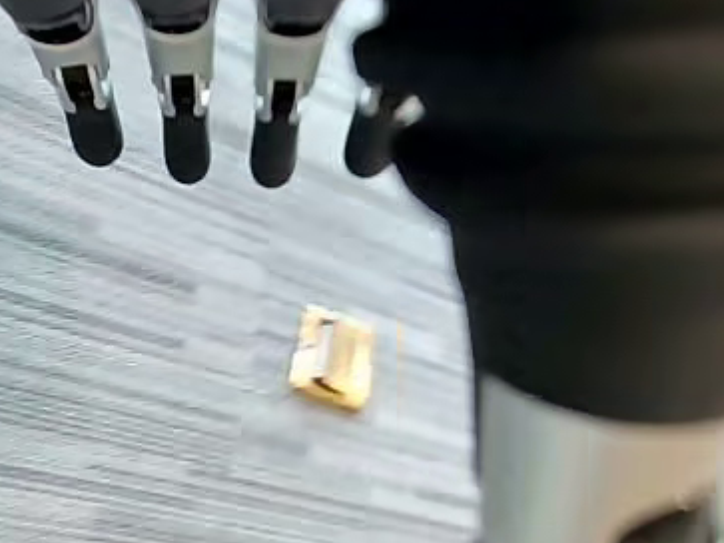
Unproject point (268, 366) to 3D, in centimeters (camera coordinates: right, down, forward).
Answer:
(-11.6, 11.7, 75.9)

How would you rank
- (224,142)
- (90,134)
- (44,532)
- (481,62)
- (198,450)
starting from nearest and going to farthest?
1. (481,62)
2. (90,134)
3. (44,532)
4. (198,450)
5. (224,142)

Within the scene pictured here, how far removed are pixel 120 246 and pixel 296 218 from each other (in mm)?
237

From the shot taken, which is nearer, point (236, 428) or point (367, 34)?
point (367, 34)

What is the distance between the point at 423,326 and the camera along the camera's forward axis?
917 mm

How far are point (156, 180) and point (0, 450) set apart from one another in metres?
0.333

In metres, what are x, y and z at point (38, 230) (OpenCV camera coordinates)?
(-0.341, -0.043, 0.624)

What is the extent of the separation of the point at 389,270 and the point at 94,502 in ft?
1.585

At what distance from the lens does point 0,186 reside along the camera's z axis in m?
0.608

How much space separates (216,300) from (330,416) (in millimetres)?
212

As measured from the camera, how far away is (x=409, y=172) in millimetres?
69

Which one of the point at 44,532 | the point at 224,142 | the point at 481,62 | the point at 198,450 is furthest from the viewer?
the point at 224,142

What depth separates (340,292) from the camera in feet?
2.755

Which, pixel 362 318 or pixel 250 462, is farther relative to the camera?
pixel 362 318

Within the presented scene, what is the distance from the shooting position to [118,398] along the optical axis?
64.6 centimetres

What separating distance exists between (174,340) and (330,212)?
0.925 feet

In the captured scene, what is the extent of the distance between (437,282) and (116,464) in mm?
518

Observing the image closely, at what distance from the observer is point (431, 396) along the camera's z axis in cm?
90.4

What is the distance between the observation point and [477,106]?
58mm

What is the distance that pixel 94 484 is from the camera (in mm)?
618

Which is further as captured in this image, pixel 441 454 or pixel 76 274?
pixel 441 454

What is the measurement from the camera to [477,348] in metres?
0.070

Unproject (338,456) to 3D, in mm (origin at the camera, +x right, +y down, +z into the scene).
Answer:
(-32, 235, 797)
